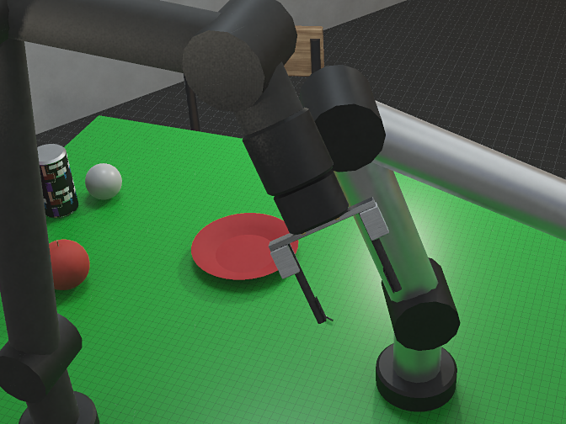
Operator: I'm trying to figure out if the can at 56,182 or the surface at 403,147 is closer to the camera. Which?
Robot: the surface at 403,147
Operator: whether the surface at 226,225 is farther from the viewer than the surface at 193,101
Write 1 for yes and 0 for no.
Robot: 0
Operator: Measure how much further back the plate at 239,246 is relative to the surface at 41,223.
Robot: approx. 0.54 m
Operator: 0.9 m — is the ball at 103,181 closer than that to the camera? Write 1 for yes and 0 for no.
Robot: 0
